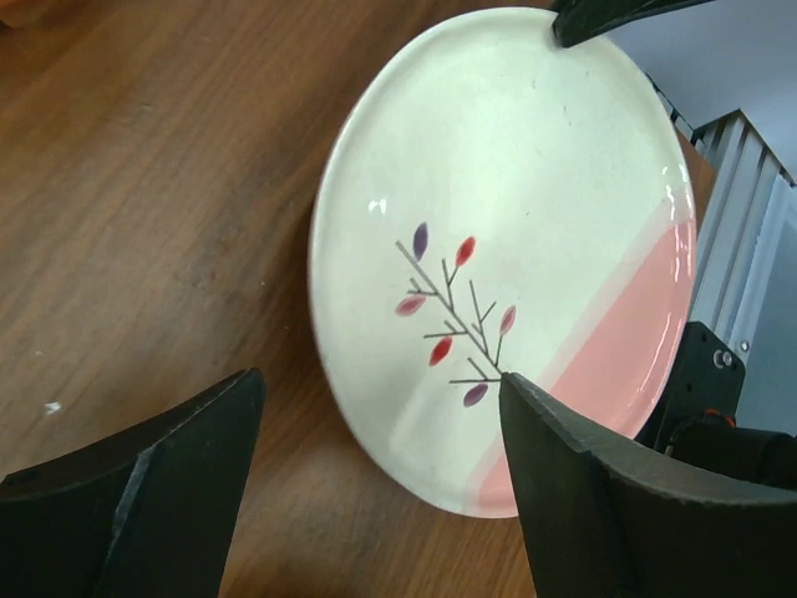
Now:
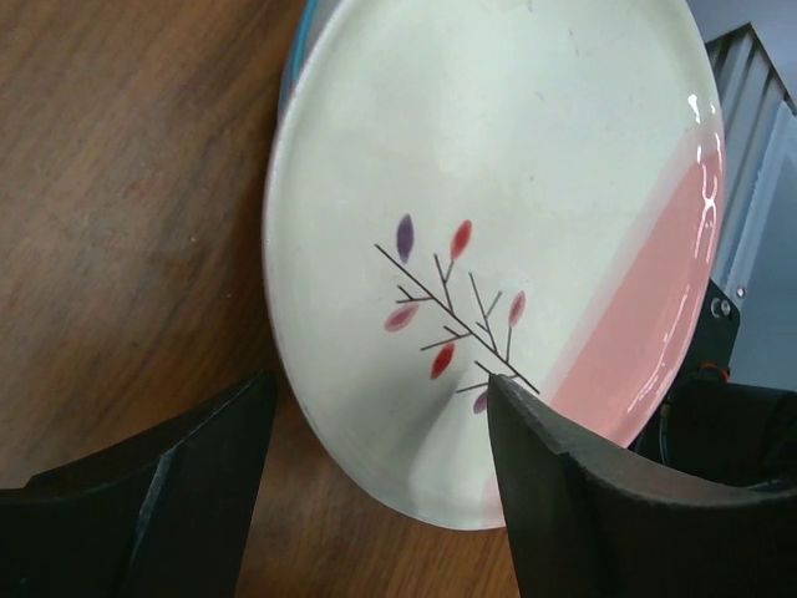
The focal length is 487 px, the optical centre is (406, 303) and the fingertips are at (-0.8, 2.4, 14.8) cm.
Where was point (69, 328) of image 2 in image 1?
[170, 346]
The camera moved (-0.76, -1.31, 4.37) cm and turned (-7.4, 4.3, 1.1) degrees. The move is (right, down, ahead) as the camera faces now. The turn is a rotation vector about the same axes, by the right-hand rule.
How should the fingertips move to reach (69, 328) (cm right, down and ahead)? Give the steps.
Match in image 1: (170, 346)
Lens distortion: small
Corrected for the turn = (170, 346) rotated by (7.4, -4.3, -1.1) degrees = (124, 288)
Parallax in x = 124 − 69 = 55 px
Pixels from centre = 124 − 406 = -282 px
Depth = (focal length × move right − pixels from centre × move ahead) / parallax = (487 × (-0.76) − (-282) × 4.37) / 55 = (-370.12 − (-1232.34)) / 55 = 862.22 / 55 = 15.7 cm
Right of the camera ≈ -11.1 cm
Down from the camera ≈ 0.8 cm
Offset = (right, down, depth) − fingertips = (-11.1, 0.8, 15.7) − (-0.8, 2.4, 14.8) = (-10.3, -1.6, 0.9) cm
Would closing now pinch that exact spot? no
